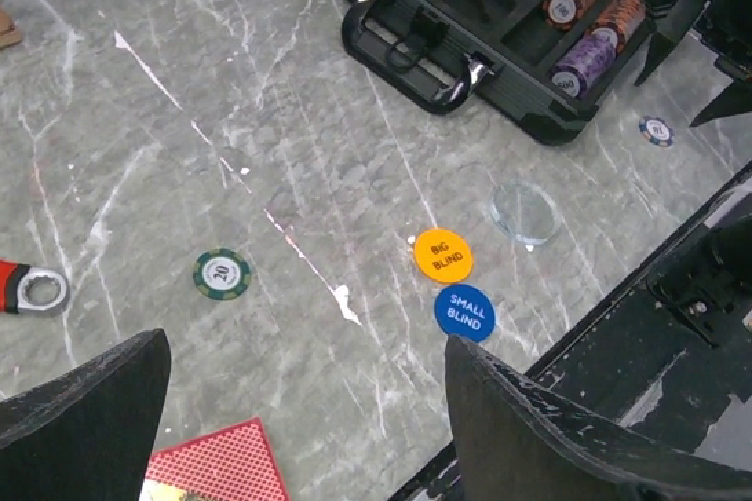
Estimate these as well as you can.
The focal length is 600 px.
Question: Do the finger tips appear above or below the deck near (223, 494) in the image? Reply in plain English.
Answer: In the image, the finger tips are above the deck near (223, 494).

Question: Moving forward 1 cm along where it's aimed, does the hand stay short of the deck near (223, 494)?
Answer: yes

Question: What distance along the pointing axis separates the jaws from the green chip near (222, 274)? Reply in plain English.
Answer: In the pointing direction, the distance still to close between the jaws and the green chip near (222, 274) is 18.6 cm.

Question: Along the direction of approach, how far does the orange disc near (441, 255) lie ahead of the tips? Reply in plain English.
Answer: Counting only the direction the gripper points, the orange disc near (441, 255) is ahead of the jaw tips by 23.2 cm.

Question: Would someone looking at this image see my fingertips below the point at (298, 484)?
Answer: No.

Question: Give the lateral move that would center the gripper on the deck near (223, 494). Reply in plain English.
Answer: The lateral move that lines the hand up with the deck near (223, 494) is 5.4 cm to the left.

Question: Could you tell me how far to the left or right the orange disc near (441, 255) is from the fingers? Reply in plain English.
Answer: The side offset from the fingertips to the orange disc near (441, 255) works out to 9.3 cm to the right.

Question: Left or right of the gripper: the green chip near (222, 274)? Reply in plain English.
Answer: To grasp the green chip near (222, 274), the jaws have to slide left.

